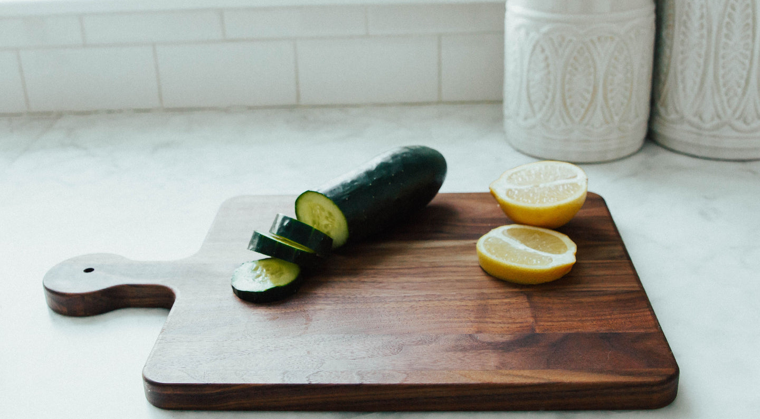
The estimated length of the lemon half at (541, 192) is 7cm.
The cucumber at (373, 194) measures 5cm across.
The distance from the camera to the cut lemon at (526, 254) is 73cm.
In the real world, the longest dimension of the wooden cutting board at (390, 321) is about 39cm.
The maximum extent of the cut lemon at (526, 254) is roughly 6cm.
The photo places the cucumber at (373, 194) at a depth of 78cm.
